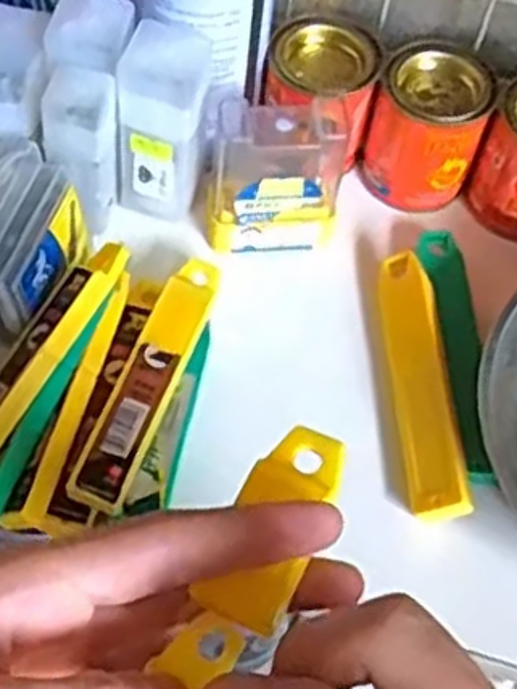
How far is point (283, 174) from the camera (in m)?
0.464
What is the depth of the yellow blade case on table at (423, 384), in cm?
45.3
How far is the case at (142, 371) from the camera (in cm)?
44.0
